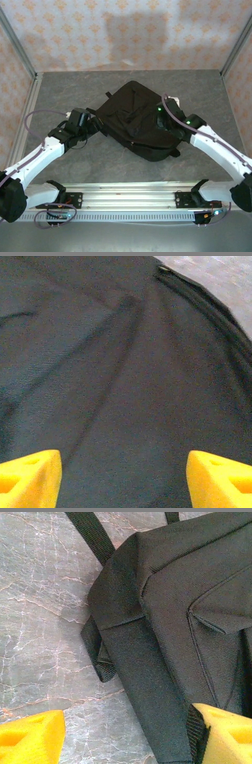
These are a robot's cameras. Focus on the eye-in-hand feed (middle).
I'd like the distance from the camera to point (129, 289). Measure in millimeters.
~222 millimetres

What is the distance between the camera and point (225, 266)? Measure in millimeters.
~319 millimetres

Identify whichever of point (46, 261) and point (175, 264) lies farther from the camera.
point (175, 264)

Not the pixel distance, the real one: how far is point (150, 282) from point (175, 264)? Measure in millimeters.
~131 millimetres

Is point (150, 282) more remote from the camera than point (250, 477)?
yes

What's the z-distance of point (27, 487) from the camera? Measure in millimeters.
~65 millimetres

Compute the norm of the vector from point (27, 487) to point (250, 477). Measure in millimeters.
~69 millimetres

